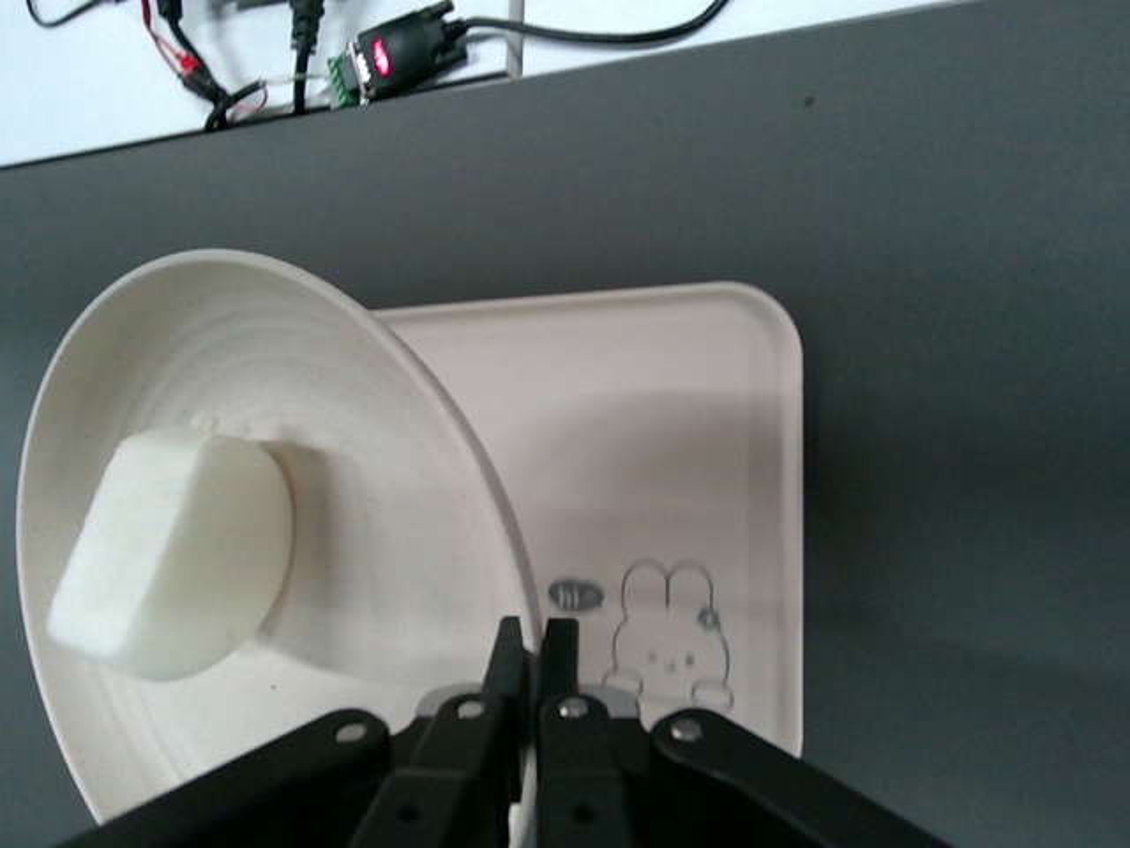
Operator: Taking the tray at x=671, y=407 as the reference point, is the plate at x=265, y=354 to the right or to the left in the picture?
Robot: left
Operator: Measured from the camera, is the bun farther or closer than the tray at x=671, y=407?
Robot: closer
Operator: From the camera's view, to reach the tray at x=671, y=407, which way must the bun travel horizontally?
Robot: right
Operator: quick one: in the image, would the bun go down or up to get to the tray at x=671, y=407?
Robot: up
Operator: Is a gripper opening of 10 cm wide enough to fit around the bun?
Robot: yes
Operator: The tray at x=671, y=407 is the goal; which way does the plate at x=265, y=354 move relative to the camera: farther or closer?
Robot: farther
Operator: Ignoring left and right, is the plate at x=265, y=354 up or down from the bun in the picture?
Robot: up
